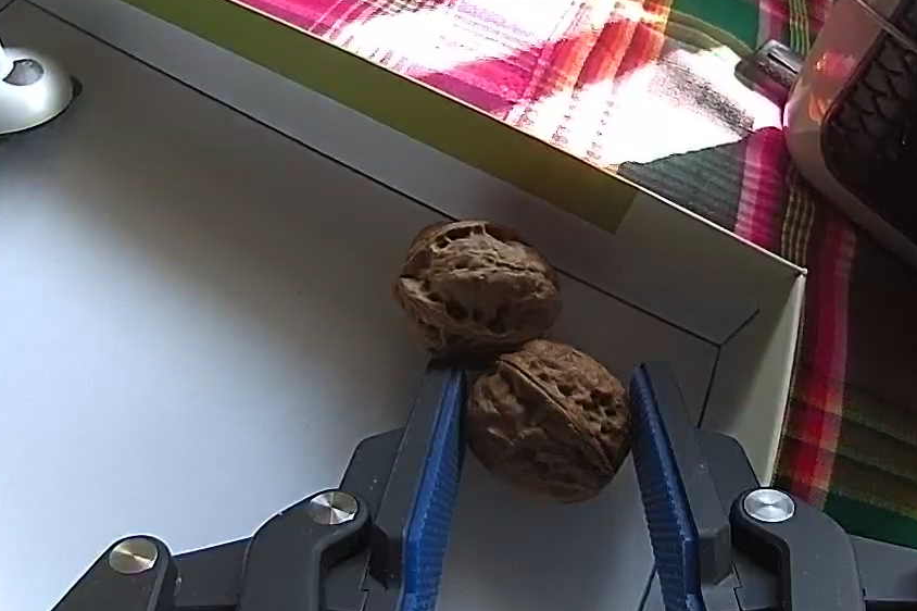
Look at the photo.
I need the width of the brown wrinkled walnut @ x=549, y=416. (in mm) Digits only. 29
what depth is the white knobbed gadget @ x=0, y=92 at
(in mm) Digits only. 116
